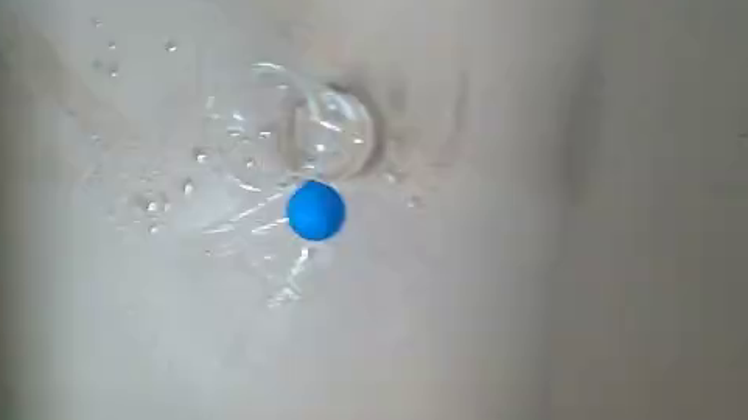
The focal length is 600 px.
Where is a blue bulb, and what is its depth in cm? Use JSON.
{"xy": [314, 210], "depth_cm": 33.9}
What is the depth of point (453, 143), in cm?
52.4
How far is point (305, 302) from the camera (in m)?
0.575
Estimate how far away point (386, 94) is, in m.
0.532
